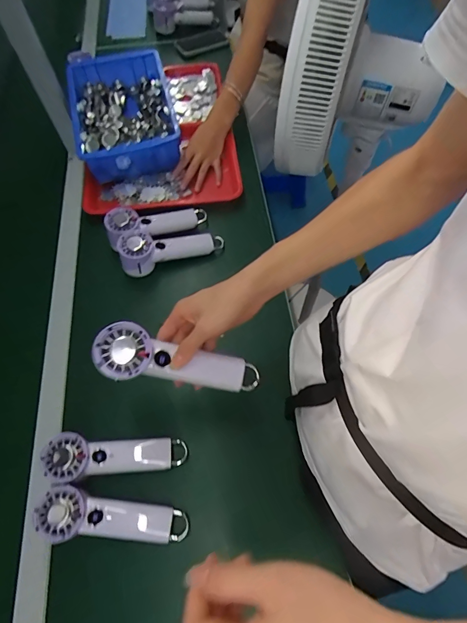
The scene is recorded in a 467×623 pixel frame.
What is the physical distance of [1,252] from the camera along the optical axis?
55.74 inches

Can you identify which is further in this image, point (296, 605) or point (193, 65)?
point (193, 65)

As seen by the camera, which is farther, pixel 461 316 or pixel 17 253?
pixel 17 253

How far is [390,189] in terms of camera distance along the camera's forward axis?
0.376m

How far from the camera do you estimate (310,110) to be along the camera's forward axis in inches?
19.90

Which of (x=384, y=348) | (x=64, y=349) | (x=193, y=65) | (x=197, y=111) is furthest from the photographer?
(x=64, y=349)

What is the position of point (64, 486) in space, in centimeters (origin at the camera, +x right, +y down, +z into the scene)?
(-22.5, 23.2, 48.4)

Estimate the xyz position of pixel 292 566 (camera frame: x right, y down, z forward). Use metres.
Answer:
(0.038, 0.165, 0.236)

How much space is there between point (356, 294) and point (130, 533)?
420 millimetres

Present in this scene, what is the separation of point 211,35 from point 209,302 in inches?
43.05

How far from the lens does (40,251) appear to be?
1.485 metres

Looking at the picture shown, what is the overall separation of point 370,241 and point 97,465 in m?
0.463

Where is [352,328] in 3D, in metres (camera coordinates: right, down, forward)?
(0.117, 0.016, 0.357)

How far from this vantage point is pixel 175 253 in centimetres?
69.7

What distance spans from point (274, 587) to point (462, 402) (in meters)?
0.163

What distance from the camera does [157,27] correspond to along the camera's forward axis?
110.6 cm

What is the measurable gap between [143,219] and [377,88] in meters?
0.452

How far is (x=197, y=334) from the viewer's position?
1.366ft

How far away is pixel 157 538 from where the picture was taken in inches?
18.98

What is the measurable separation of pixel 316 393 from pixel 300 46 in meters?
0.426

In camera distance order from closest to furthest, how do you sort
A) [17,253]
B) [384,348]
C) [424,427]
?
[424,427] < [384,348] < [17,253]

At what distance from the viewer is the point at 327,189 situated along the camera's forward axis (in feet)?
5.883

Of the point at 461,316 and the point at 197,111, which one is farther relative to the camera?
the point at 197,111
